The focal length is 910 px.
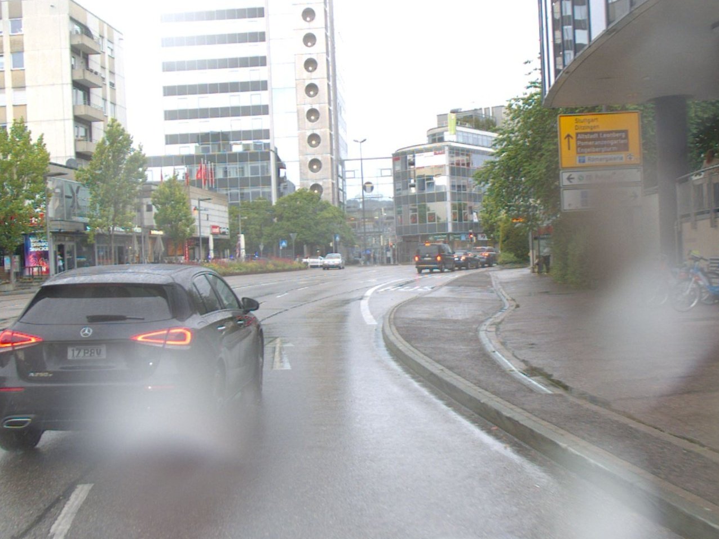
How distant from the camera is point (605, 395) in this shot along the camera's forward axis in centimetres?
879

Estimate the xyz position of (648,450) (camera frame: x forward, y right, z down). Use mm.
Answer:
(6260, 1994, 1188)

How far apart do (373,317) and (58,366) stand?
50.6 ft

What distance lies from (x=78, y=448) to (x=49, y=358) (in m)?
0.63

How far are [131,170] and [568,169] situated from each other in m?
43.9

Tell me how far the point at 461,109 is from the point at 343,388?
18933 millimetres

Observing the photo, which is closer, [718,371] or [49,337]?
[49,337]

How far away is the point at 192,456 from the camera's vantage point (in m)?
6.64

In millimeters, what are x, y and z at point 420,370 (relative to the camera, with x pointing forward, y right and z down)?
(11647, 777, 1225)

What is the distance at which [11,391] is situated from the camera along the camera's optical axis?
635 cm

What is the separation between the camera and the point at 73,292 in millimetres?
6510

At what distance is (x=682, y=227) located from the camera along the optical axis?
932 inches

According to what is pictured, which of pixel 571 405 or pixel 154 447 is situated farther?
pixel 571 405

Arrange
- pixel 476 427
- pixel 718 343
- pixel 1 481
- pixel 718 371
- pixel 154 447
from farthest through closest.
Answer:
pixel 718 343 → pixel 718 371 → pixel 476 427 → pixel 154 447 → pixel 1 481

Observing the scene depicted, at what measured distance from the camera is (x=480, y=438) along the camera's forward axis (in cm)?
756

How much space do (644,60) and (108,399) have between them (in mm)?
15650

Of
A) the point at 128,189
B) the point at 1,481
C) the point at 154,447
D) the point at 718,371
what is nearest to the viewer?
the point at 1,481

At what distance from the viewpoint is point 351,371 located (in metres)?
11.8

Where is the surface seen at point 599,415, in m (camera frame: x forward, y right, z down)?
(7.66, 2.03, 1.18)

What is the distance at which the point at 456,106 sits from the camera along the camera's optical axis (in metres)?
28.0

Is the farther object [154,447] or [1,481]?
[154,447]

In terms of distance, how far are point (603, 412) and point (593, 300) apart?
15537mm

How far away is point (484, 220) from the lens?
92.6 feet
